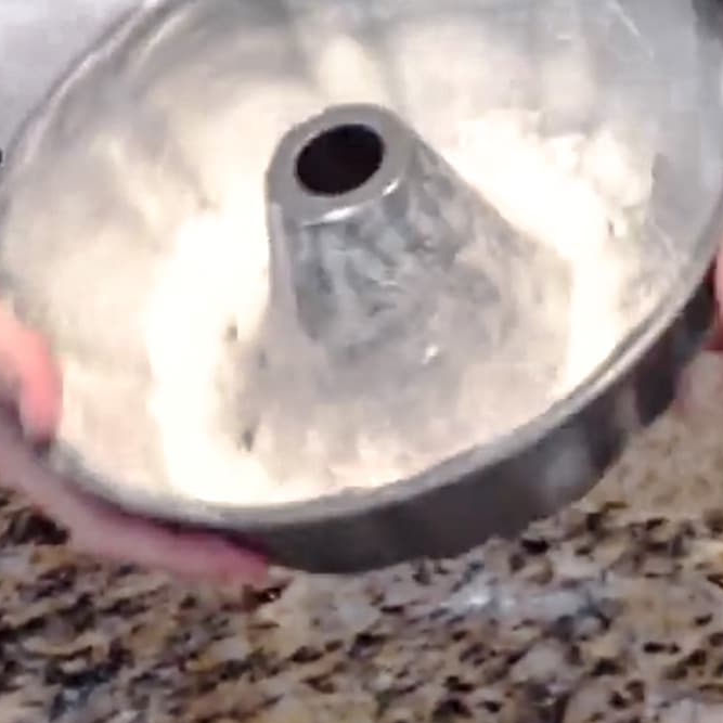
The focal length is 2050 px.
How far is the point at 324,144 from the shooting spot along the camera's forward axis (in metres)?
0.54

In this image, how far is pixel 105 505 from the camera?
509 mm

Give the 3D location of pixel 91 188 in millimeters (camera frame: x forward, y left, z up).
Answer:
(580, 76, 49)

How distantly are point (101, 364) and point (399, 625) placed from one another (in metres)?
0.14

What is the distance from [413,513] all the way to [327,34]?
19 cm

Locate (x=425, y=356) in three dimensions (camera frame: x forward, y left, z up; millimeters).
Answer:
(539, -17, 1)

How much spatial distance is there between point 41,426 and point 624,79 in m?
0.19

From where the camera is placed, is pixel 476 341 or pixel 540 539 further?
pixel 540 539

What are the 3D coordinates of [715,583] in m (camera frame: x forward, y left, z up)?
(0.65, -0.11, -0.07)

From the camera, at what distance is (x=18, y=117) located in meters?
0.79

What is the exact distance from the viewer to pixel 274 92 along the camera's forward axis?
61 centimetres

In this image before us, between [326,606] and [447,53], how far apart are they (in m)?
0.18

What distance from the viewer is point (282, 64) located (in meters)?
0.60

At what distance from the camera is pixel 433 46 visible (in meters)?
0.60

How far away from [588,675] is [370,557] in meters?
0.15

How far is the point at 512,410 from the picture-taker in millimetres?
521

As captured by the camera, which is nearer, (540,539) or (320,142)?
(320,142)

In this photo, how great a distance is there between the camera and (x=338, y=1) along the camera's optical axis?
23.4 inches

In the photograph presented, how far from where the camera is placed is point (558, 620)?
2.08 ft

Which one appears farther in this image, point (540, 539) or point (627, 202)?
point (540, 539)

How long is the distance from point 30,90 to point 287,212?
28 cm
